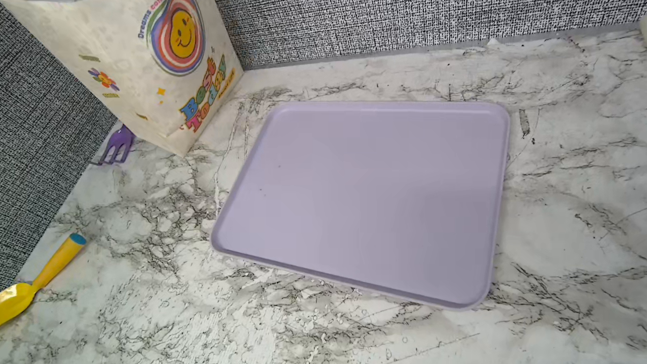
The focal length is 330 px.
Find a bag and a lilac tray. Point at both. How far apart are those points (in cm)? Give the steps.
Bag: at (117, 6), depth ≈ 43.0 cm
Lilac tray: at (365, 198), depth ≈ 44.8 cm
Gap across the image ≈ 39.6 cm
Depth gap = 44.8 - 43.0 = 1.8 cm
Straight-line distance = √(gap across the image² + depth gap²) = √(39.6² + 1.8²) = 39.6 cm
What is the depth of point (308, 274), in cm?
41.5
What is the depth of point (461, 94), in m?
0.486
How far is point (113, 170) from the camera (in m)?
0.661
